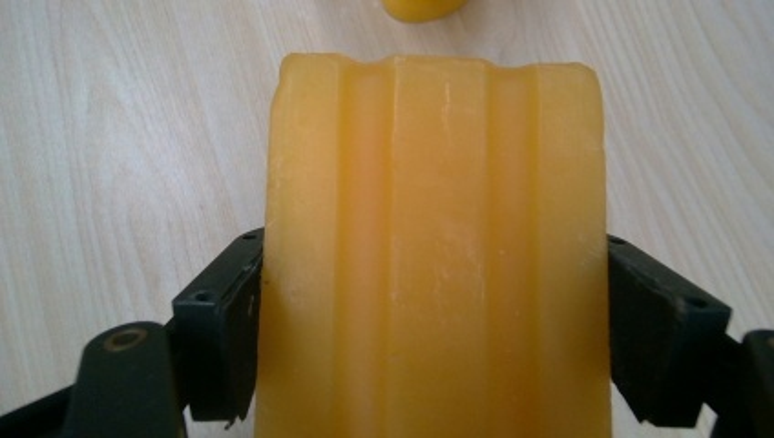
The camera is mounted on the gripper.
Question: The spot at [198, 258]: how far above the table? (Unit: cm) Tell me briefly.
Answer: Relative to the table, the height of the spot at [198, 258] is 0.0 cm.

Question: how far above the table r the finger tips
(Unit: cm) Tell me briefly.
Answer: To bring its tips level with the table, the hand must descend 5.9 cm.

